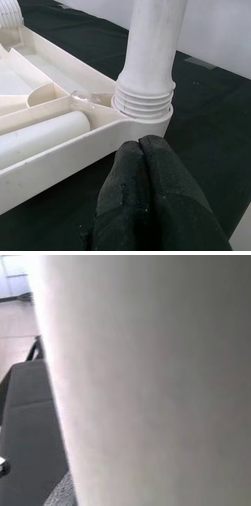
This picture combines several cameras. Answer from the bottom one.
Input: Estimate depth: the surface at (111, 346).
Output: Approximately 1.8 in.
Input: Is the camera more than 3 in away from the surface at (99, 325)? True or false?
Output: False.
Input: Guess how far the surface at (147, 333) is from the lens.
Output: Approximately 1.7 in.
